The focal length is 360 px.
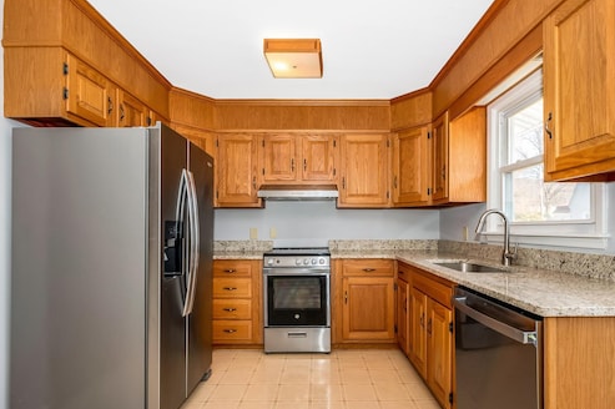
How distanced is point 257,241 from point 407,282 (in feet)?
5.55

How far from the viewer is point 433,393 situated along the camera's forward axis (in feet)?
7.46

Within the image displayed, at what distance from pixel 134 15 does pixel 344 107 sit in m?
1.97

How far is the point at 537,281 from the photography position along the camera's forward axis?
161 cm

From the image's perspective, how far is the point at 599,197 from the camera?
1669 mm

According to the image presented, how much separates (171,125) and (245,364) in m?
2.24

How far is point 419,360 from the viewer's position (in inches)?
100

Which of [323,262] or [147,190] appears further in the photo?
[323,262]

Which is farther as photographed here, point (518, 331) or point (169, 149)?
point (169, 149)

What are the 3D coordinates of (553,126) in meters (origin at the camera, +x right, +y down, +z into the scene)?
(1.01, -0.32, 1.48)

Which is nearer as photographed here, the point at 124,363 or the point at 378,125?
the point at 124,363

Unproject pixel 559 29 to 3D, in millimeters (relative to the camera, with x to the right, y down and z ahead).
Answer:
(1025, -709, 1493)

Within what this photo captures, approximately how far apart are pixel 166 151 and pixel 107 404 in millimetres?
1377

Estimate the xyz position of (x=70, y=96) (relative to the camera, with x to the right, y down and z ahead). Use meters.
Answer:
(-1.30, -0.59, 2.08)

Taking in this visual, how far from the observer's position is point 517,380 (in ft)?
4.06

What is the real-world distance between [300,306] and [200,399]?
3.82 feet

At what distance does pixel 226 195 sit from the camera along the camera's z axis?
11.9 ft

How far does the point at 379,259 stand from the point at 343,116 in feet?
4.75

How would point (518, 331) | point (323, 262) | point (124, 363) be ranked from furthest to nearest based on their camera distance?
point (323, 262)
point (124, 363)
point (518, 331)

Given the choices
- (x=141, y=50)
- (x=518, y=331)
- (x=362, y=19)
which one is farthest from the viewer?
(x=141, y=50)

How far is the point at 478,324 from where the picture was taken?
5.03ft

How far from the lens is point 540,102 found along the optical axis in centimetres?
227

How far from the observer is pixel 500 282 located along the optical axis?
62.9 inches
